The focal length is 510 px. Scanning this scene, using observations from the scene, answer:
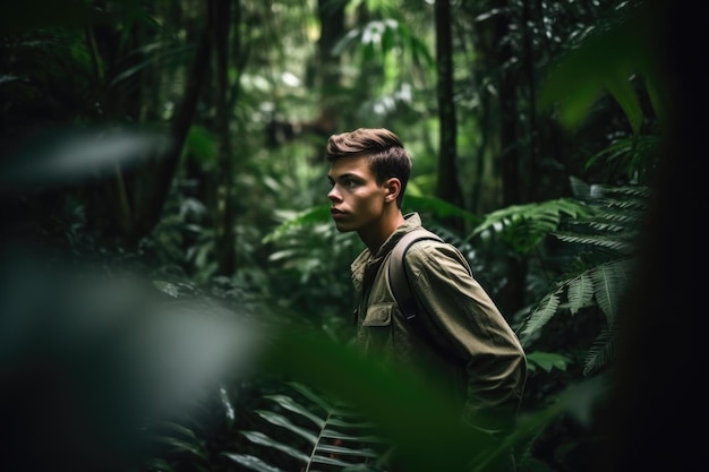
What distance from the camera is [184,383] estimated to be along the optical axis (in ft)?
1.02

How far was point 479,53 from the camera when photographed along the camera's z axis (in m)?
4.30

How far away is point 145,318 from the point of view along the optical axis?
1.11 ft

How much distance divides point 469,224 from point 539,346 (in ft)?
4.15

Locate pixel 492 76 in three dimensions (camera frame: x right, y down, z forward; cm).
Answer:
(89, -103, 326)

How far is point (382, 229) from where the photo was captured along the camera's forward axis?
185 cm

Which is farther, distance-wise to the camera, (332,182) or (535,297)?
(535,297)

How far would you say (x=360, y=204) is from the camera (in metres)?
1.82

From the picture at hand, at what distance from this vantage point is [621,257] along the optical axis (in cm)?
163

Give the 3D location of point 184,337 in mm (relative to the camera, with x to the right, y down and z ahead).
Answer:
(-109, 65, 325)

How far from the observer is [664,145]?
0.46 m

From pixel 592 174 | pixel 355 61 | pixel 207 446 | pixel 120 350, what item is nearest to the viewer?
pixel 120 350

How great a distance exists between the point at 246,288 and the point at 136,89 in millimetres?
1973

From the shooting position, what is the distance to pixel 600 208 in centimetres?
197

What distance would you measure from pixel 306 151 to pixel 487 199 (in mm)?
2826

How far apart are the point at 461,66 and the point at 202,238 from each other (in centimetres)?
284

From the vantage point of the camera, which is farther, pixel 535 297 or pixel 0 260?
pixel 535 297

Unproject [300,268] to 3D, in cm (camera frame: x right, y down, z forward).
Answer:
(-42, 26, 396)

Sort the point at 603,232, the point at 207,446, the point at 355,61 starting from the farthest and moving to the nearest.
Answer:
the point at 355,61 > the point at 207,446 > the point at 603,232

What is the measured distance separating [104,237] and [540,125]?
3.05 m

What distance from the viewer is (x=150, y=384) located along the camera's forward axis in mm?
322

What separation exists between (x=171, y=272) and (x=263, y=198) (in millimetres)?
2958

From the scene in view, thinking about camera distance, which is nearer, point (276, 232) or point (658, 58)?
point (658, 58)
